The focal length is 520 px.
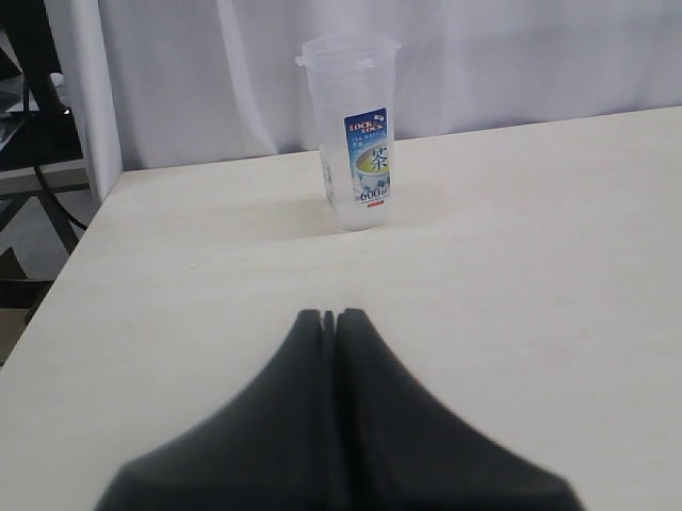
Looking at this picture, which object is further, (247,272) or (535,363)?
(247,272)

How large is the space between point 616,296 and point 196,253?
36.2cm

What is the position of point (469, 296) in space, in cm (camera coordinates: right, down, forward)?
(10.3, 5.1, 41.4)

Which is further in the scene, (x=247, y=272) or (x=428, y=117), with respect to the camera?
(x=428, y=117)

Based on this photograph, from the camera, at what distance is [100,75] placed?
0.589 metres

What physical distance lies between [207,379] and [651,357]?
297 millimetres

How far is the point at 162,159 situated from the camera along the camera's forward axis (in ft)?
2.222

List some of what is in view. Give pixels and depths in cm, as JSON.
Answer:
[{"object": "bottle", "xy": [357, 132], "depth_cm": 45.4}]

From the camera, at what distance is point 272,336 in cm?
39.5

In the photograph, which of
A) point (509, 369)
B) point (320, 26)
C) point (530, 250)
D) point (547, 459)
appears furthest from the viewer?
point (320, 26)

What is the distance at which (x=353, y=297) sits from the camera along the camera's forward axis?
0.426 m

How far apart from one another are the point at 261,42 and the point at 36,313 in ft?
1.203

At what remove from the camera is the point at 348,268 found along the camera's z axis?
460mm

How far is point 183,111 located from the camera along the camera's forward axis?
641 mm

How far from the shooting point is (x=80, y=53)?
1.864 feet

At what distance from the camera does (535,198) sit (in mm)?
531

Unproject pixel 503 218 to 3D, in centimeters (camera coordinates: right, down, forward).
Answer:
(15.8, -1.2, 50.4)

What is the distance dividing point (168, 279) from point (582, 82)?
55.5 centimetres
